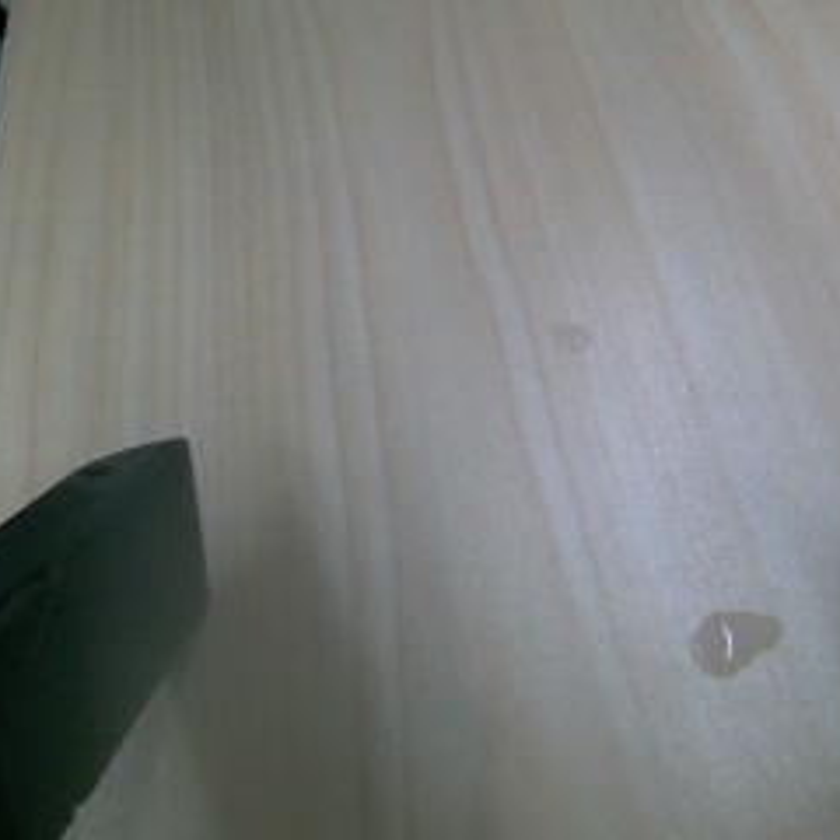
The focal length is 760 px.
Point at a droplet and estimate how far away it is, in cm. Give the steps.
Pixel: (733, 638)
Endpoints: (691, 645), (775, 645)
Size in the image = 775 - 691 = 84 px
Actual size: about 1.0 cm
Distance = focal length * actual size / size in the image = 760 * 1.0 / 84 = 9.0 cm
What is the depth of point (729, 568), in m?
0.097
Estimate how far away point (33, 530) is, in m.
0.065
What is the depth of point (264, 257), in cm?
12.0
